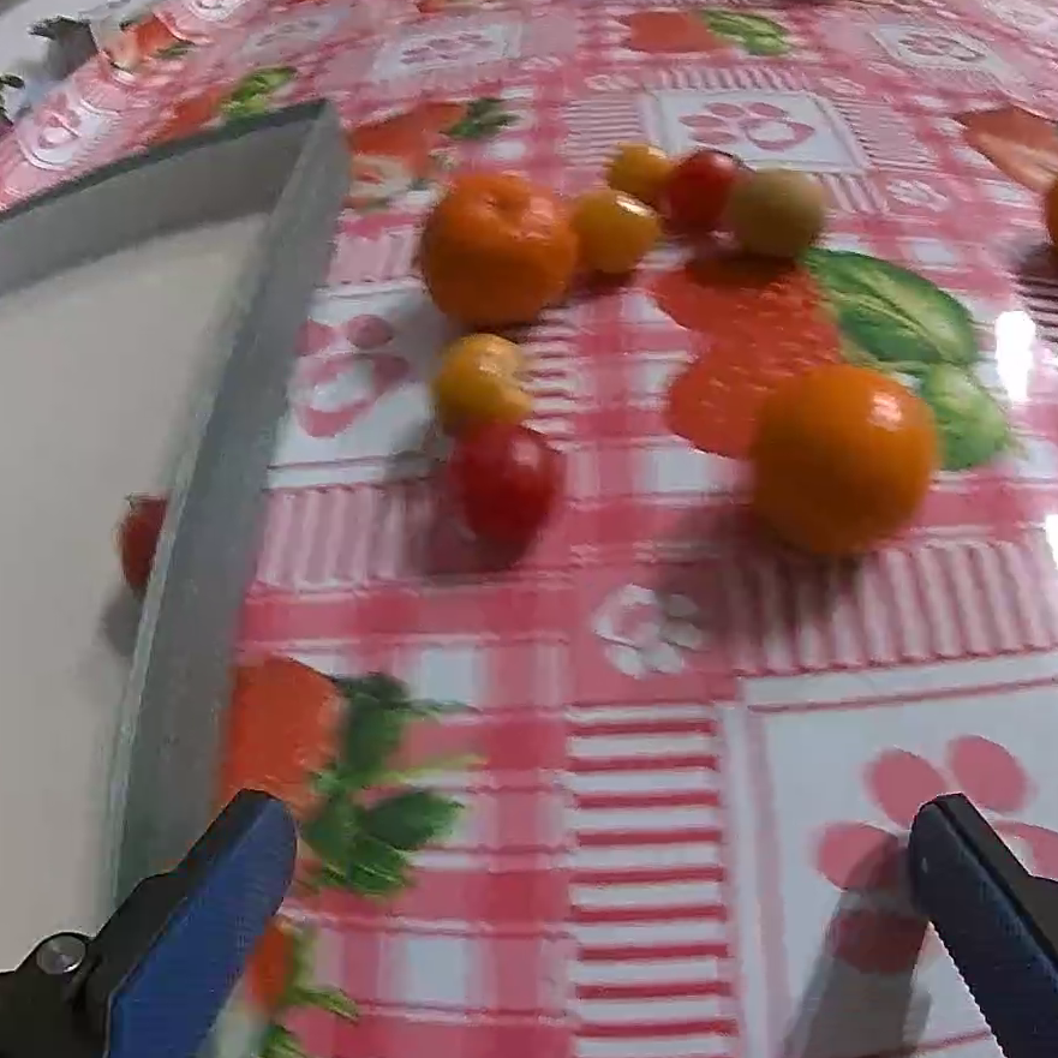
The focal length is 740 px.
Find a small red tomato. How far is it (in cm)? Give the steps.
Location: (507, 476)
Edges: (483, 539), (521, 425)
Apparent size = √((521 − 483)² + (539 − 425)²) = 120 px
True size ≈ 2.3 cm
Distance from the camera = focal length × true size / apparent size = 740 × 2.3 / 120 = 14.2 cm
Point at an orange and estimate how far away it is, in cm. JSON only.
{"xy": [841, 443], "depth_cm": 11.9}
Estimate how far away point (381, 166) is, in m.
0.23
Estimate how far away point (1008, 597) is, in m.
0.13
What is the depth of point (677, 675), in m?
0.13
